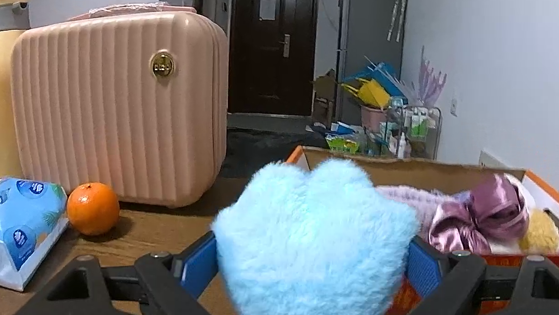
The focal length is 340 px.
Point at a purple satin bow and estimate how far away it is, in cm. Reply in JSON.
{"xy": [495, 214], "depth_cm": 25.6}
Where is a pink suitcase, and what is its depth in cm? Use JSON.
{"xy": [119, 98], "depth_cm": 33.9}
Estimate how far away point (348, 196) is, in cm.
13.7
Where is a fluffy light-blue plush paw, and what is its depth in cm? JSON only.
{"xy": [312, 248], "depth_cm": 12.3}
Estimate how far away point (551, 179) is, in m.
0.900
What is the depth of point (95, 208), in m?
0.304
